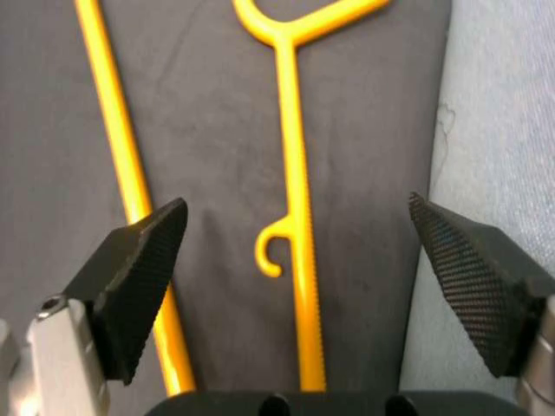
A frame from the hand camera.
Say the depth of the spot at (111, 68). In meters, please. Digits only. 0.161
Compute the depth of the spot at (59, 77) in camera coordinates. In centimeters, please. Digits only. 16.5
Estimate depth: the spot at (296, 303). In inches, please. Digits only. 5.7
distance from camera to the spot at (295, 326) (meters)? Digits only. 0.149
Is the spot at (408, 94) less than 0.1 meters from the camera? No.
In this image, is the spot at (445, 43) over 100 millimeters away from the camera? Yes.
